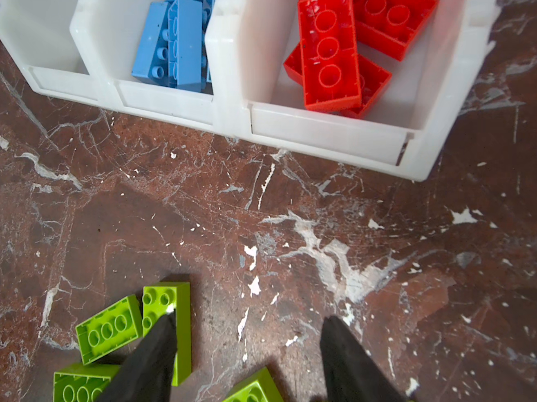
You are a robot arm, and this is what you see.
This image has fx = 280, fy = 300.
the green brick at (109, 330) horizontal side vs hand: left
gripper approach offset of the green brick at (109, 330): 9.7 centimeters
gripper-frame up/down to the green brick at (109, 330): 13.9 centimeters down
